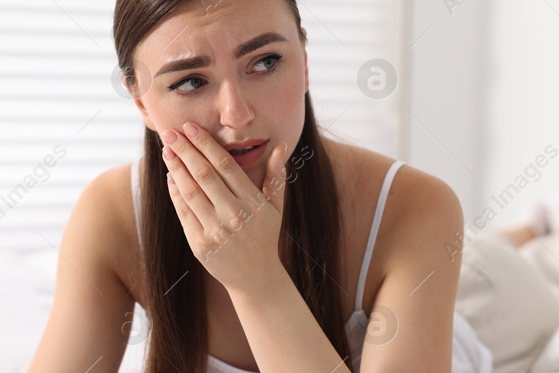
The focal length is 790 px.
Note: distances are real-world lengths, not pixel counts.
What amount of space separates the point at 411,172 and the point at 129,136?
5.92 feet

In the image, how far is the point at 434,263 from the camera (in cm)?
92

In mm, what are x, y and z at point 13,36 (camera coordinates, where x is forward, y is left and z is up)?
(2501, 842, 475)

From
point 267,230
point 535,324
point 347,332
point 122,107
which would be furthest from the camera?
point 122,107

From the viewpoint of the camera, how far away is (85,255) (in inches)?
39.5

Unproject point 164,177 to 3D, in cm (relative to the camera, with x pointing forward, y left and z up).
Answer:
(102, 15, 1)

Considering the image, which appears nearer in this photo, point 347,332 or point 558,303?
point 347,332

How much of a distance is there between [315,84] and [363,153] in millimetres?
1821

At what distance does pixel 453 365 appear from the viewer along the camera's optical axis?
1.17m

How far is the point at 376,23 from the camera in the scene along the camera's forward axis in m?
2.95

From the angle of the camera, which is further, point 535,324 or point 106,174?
point 535,324

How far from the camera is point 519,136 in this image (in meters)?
2.85

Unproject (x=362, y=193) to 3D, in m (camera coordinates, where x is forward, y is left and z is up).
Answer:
(1.02, -0.11, -0.01)

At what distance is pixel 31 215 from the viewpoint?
256 centimetres

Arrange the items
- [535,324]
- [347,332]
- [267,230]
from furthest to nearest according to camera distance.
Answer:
1. [535,324]
2. [347,332]
3. [267,230]

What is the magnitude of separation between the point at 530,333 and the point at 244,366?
0.54 metres

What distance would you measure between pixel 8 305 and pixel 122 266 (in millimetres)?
463

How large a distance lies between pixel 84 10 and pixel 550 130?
5.25ft

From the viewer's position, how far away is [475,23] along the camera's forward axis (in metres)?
2.99

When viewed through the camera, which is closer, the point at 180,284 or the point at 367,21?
the point at 180,284

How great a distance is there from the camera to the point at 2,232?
8.28 feet

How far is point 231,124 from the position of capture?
83cm

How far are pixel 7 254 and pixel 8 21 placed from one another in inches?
38.5
